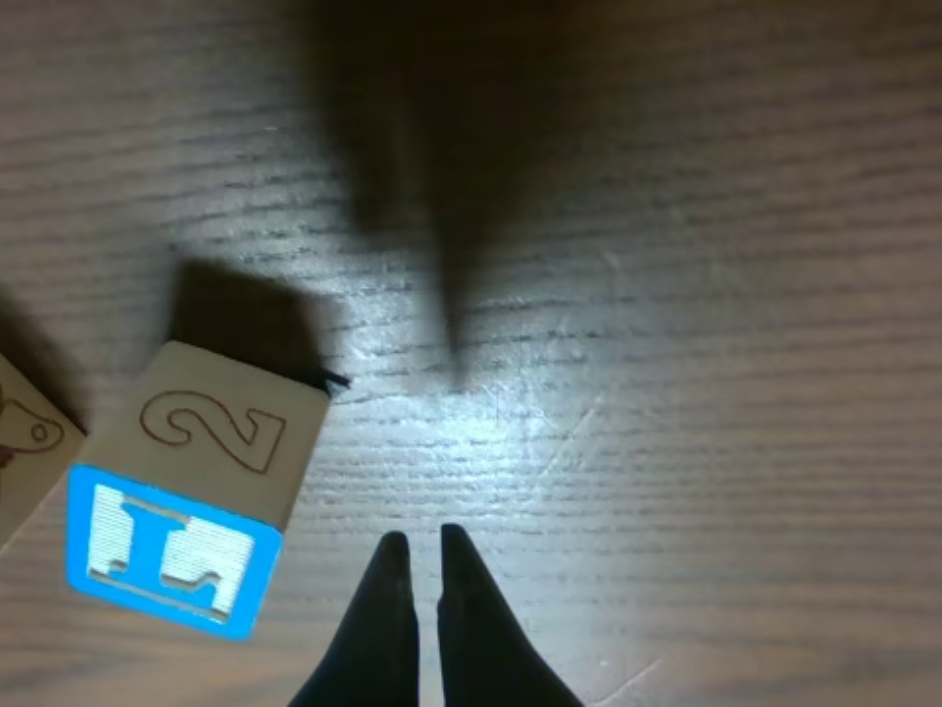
- the cube at pixel (191, 464) span: 4.2 cm
- the cube at pixel (191, 464) - width: 2.9 cm
